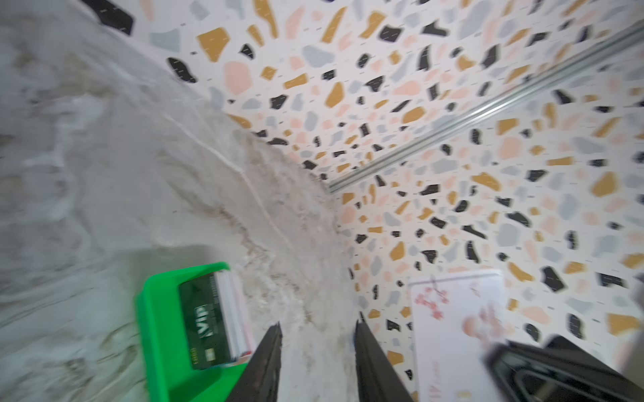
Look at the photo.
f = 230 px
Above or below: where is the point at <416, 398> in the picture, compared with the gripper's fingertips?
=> Below.
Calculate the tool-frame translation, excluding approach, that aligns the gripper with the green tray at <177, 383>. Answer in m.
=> 0.140 metres to the left / 0.158 metres down.
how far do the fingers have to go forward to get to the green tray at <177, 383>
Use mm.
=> 71 millimetres.
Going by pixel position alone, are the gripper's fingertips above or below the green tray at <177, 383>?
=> Above.
